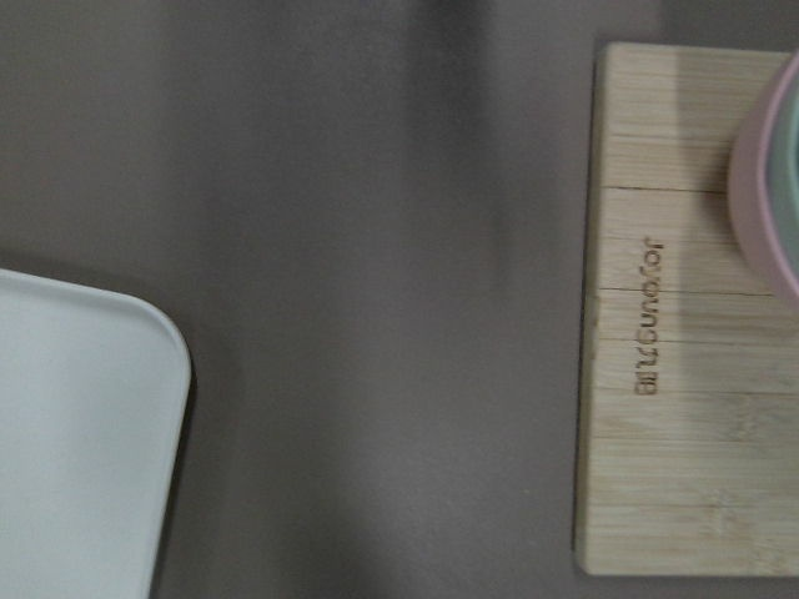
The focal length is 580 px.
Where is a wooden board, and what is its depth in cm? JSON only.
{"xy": [689, 461], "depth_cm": 26.4}
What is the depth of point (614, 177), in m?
0.26
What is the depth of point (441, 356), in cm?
26.9
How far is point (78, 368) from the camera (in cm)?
26.4
